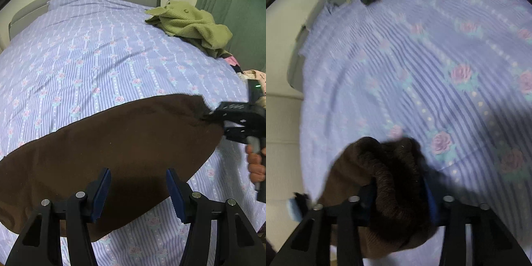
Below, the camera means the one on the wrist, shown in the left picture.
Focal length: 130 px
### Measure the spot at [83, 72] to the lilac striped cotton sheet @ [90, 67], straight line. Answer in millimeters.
26 millimetres.

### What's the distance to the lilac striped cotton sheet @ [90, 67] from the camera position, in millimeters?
302 millimetres.

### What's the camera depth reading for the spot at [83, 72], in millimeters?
294 millimetres.

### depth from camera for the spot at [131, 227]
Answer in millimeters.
178 millimetres.

